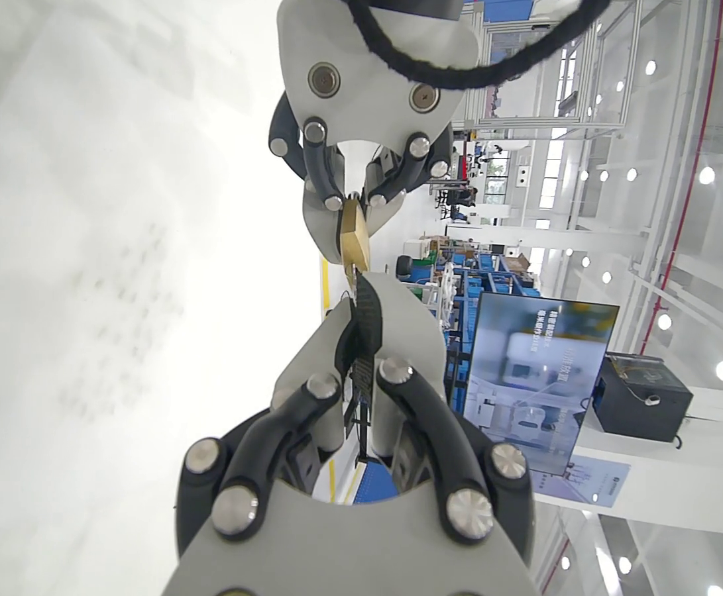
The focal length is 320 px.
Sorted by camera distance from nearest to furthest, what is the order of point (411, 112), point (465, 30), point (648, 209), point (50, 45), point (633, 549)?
point (465, 30)
point (411, 112)
point (50, 45)
point (648, 209)
point (633, 549)

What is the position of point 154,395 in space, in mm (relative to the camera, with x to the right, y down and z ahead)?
(-170, 80, 248)

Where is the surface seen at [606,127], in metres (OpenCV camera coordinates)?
(2.111, -1.467, 2.659)

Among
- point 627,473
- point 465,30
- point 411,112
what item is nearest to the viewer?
point 465,30

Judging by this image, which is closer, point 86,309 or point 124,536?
point 86,309

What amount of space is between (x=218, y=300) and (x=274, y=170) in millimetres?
170

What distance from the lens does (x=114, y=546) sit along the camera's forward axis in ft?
0.73

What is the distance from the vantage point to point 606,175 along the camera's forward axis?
655.6 centimetres

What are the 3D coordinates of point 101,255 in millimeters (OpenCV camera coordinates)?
(-173, -29, 195)

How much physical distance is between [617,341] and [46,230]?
7899 mm

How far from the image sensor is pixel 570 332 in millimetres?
1941

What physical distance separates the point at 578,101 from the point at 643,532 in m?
8.23

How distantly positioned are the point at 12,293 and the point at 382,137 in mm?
214

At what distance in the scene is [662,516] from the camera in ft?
8.64

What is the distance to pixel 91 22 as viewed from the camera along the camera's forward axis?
0.540ft

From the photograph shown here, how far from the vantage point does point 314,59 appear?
0.373 ft

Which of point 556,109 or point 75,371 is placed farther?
point 556,109

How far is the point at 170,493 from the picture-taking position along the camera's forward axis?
0.27m

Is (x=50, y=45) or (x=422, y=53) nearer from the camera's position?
(x=422, y=53)

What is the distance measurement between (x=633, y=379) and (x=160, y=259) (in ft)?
11.14

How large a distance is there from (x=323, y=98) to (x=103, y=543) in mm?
339

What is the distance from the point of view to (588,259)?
7190mm

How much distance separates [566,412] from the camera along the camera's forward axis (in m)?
2.08
